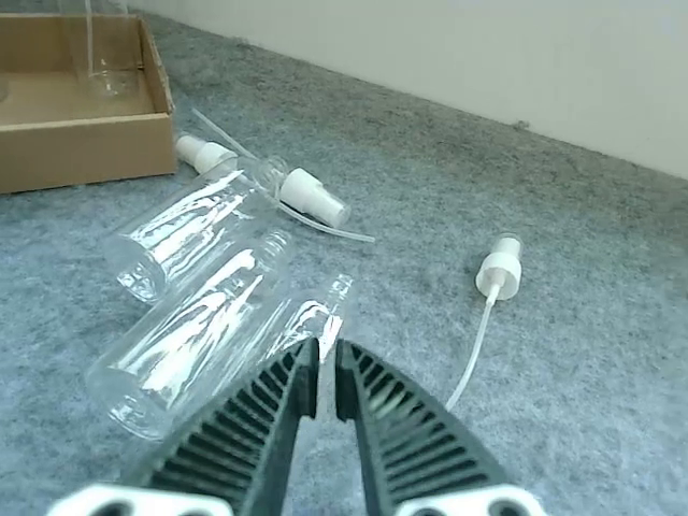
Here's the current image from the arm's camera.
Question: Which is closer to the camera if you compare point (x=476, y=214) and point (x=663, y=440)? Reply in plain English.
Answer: Closer: point (x=663, y=440)

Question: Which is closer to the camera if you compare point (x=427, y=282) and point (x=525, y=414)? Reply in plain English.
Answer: Closer: point (x=525, y=414)

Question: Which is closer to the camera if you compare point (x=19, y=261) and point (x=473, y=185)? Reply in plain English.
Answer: Closer: point (x=19, y=261)

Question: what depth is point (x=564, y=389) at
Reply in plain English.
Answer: About 23.8 centimetres from the camera.

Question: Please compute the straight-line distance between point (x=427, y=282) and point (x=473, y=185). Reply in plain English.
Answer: That's roughly 10.9 centimetres.

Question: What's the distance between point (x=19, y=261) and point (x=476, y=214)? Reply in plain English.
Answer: Around 26.3 centimetres, point to point.

